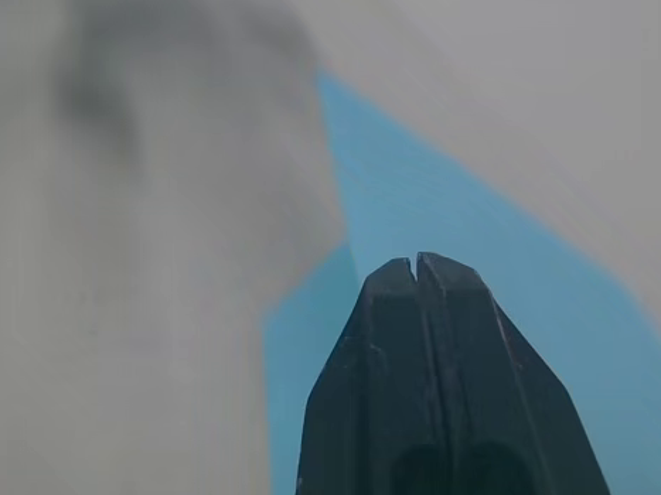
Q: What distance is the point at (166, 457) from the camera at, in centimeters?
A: 12.2
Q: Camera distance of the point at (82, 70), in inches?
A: 8.0
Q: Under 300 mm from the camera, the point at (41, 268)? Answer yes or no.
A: Yes
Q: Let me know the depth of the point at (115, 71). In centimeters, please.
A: 20.2
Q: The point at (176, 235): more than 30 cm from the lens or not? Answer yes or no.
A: No
